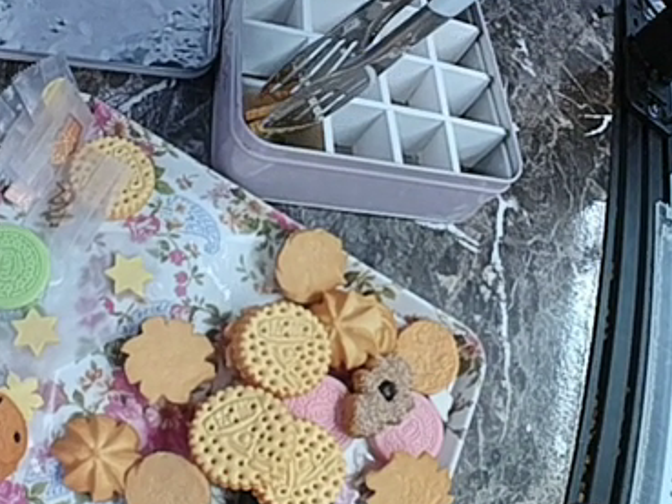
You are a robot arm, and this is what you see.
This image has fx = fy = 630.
Which would the camera see as farther away: the spot at [15, 155] or the spot at [290, 188]? Answer in a sentence. The spot at [290, 188], it's more distant.
Straight-line distance, the spot at [640, 499] to the spot at [13, 395]? Answer in a sentence. My estimate is 0.396 m.
Which of the spot at [640, 499] or the spot at [13, 395] is the shorter distance from the camera? Answer in a sentence. The spot at [13, 395] is nearer.
Say how far the spot at [290, 188] is from the spot at [658, 57]. Answer in a sentence. They're about 0.459 m apart.
Please compute the straight-line distance between the spot at [581, 304] and the spot at [15, 155]. Tell me briefly. Looks like 0.380 m.
